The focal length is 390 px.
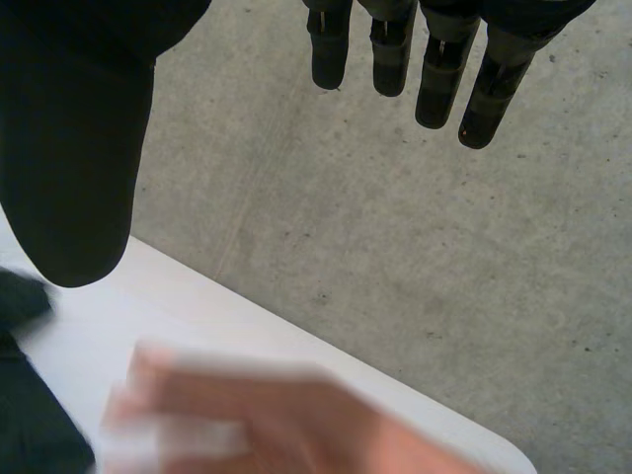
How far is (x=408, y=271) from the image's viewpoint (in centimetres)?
69.0

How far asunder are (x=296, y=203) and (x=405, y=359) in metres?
0.35

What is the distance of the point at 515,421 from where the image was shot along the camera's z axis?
0.68 m

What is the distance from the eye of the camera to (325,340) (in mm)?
741

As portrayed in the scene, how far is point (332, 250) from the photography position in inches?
28.21

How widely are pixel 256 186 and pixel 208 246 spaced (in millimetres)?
156

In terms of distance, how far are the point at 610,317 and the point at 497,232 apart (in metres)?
0.22

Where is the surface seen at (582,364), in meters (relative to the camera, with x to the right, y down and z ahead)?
(0.452, 0.220, 0.645)

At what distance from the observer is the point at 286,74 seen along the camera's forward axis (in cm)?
69.3

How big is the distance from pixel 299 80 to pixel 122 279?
46.1 cm

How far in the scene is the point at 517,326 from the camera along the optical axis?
2.166 ft

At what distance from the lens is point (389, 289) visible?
703 millimetres

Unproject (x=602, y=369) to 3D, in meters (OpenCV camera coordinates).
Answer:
(0.482, 0.226, 0.639)

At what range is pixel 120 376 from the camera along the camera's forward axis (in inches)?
19.06

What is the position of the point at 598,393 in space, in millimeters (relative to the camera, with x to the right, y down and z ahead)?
(480, 268, 645)

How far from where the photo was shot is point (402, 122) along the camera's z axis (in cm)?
66.0

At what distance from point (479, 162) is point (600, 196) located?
0.19 m

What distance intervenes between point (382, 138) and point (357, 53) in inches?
5.91
